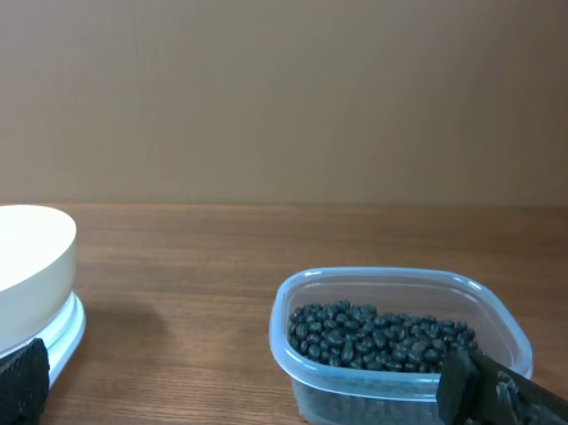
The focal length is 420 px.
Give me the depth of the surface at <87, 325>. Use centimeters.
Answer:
38.0 cm.
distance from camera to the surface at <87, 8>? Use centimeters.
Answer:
53.0 cm.
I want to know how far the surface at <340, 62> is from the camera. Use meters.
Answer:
0.552 m.
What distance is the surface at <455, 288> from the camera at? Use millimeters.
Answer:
327 mm.
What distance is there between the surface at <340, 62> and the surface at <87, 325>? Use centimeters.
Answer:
43.6 cm.
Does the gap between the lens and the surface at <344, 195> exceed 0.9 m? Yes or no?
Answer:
No.
